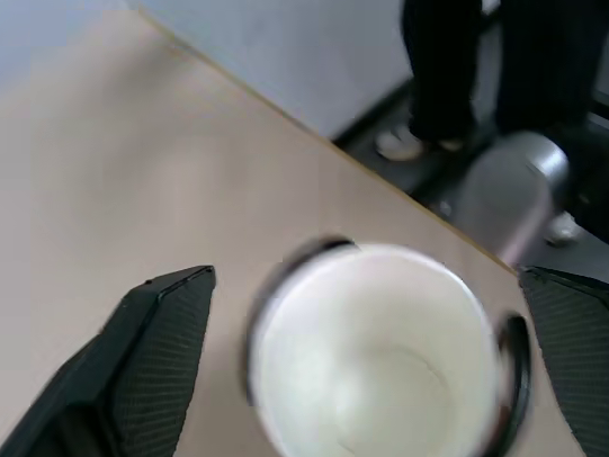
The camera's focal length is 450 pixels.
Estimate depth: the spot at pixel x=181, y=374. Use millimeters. 81 millimeters
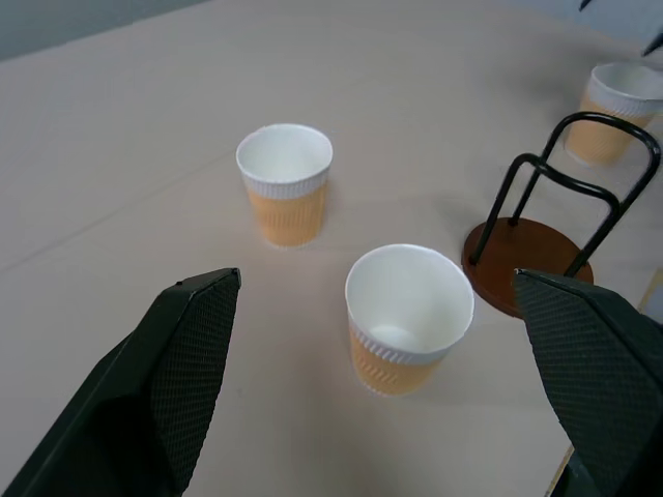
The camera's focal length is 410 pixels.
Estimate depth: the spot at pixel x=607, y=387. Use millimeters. 68 millimeters
